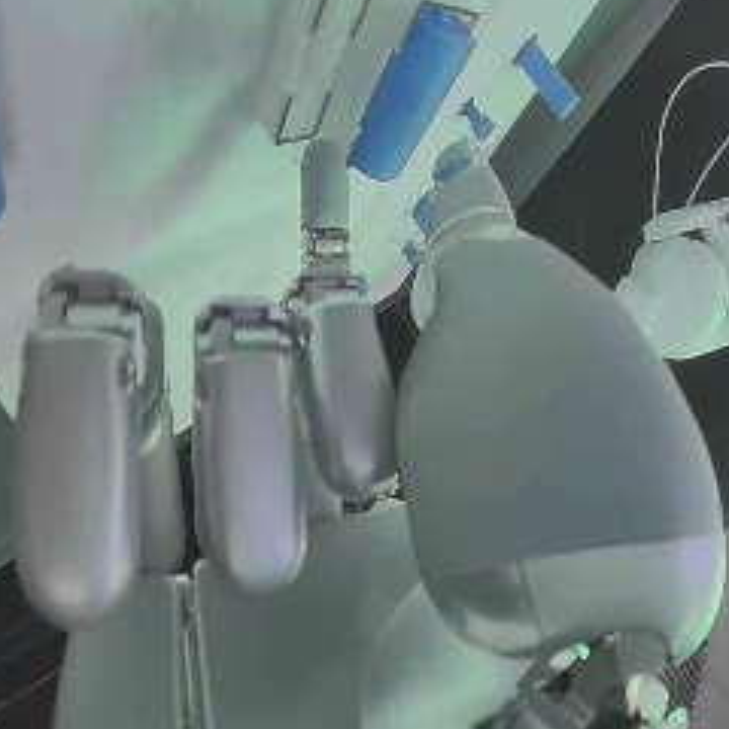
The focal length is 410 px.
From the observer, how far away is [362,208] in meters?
0.239

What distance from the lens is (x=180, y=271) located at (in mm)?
167

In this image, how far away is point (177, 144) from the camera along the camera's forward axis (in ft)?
0.375

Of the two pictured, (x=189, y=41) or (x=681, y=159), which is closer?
(x=189, y=41)

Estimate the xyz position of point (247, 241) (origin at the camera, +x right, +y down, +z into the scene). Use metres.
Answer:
(-0.055, -0.044, 0.184)

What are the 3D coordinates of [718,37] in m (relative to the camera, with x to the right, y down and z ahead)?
(0.561, -0.388, 0.398)

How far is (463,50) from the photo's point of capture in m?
0.120

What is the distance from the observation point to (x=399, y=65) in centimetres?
12.3

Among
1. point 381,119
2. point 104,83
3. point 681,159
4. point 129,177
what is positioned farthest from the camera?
point 681,159

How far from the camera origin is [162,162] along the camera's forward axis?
0.115 m

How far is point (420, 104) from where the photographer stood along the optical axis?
0.132m

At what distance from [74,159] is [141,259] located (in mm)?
53

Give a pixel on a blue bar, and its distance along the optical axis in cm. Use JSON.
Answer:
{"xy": [414, 89], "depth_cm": 12.8}

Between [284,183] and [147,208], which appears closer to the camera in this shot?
[147,208]

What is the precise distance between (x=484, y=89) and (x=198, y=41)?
184mm

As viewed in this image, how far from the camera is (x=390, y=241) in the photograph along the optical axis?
324 millimetres

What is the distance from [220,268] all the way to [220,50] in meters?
0.097
